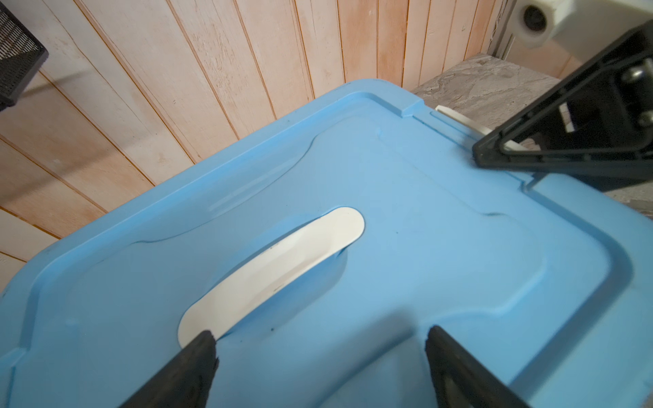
Q: what is distance of pixel 353,278 to the camera
(Unit: millimetres) No need to be exact. Say it as you would aloud.
A: one hundred nineteen millimetres
Q: what is distance of pixel 194,381 to the camera
(Unit: millimetres) No need to be exact. Say it as you would aloud.
A: seventy-eight millimetres
Q: what is distance of pixel 432,30 to the camera
(Unit: millimetres) No need to be exact. Say it as you would aloud.
A: four hundred forty-one millimetres
Q: what is distance of pixel 460,217 to the camera
(Unit: millimetres) No need to be exact. Say it as you would aloud.
A: one hundred twenty-eight millimetres
